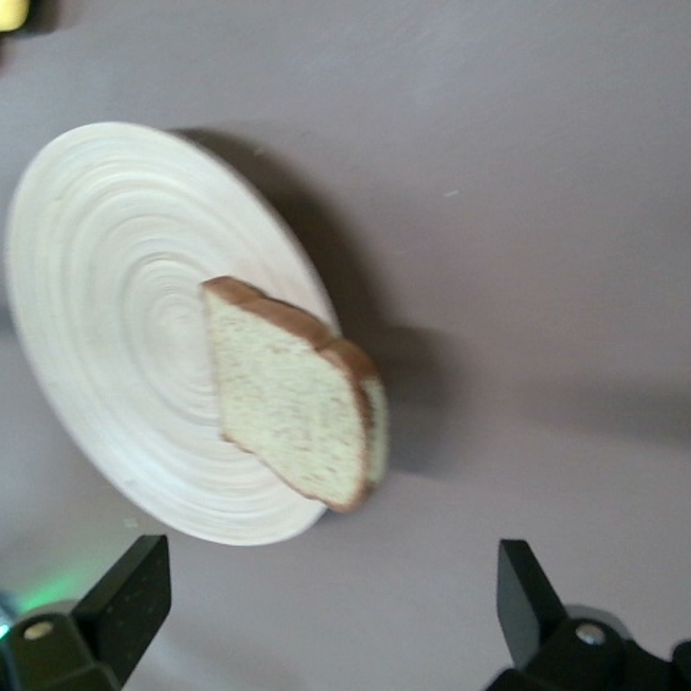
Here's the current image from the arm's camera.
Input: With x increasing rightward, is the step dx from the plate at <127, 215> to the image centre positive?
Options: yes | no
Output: yes
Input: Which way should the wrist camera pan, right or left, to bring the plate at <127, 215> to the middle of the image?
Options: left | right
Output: left
